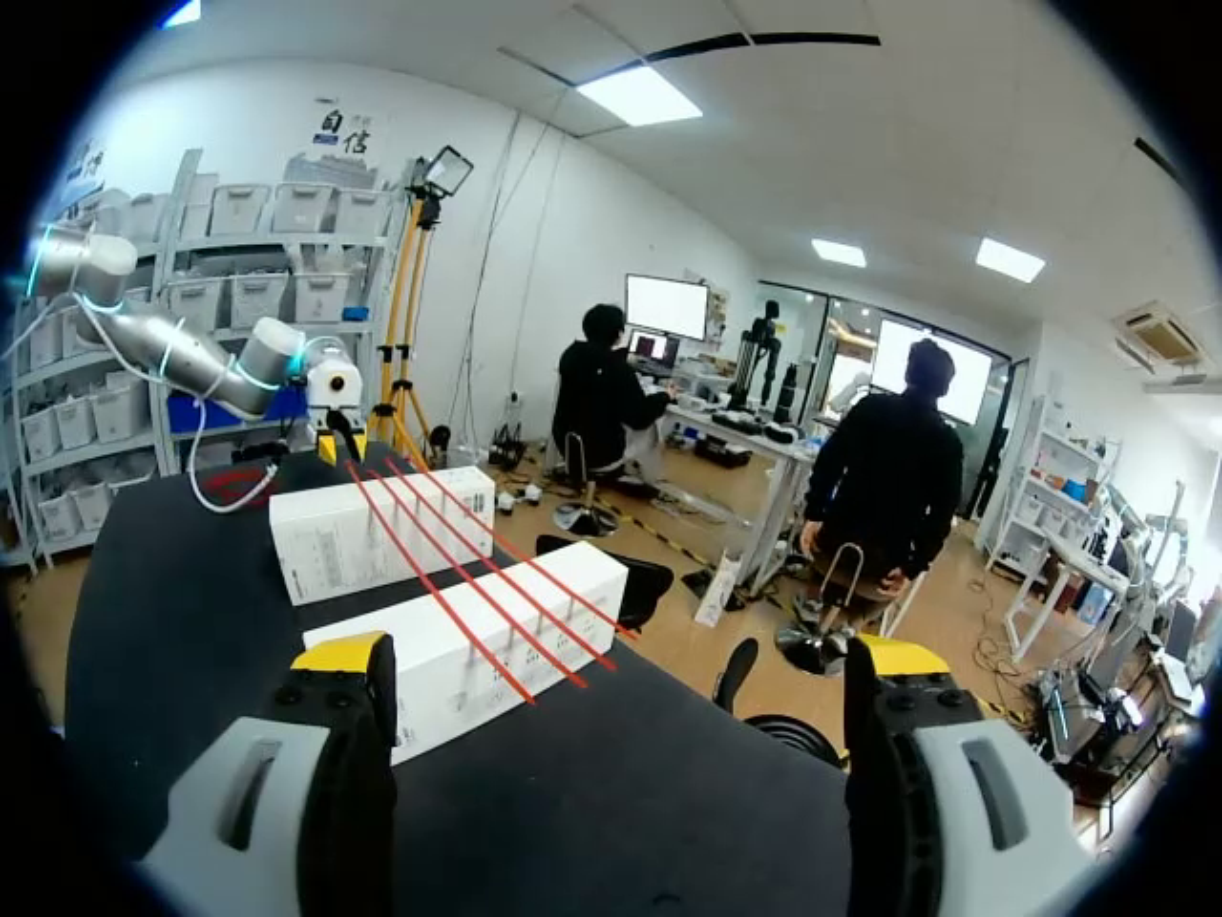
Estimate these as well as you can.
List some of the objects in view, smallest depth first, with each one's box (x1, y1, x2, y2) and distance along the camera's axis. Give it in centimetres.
1. white cardboard box: [304, 543, 626, 764], 23.4 cm
2. white cardboard box: [269, 466, 495, 606], 33.7 cm
3. white storage bin: [294, 273, 351, 323], 128.2 cm
4. white storage bin: [334, 189, 393, 237], 129.1 cm
5. computer monitor: [624, 275, 710, 340], 235.6 cm
6. computer monitor: [628, 331, 680, 369], 255.5 cm

